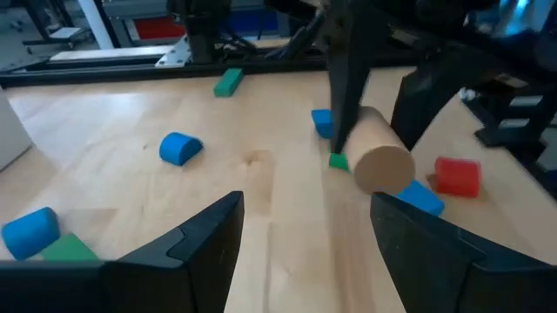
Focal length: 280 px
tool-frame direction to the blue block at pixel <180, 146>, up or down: down
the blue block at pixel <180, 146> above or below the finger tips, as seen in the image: above
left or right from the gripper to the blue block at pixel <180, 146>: left
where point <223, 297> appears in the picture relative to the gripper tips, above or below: below
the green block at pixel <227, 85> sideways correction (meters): 0.088 left
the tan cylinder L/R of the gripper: right
